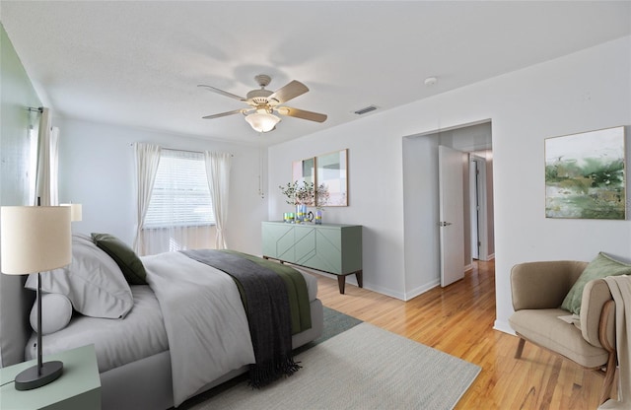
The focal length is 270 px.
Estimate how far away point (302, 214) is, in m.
4.645
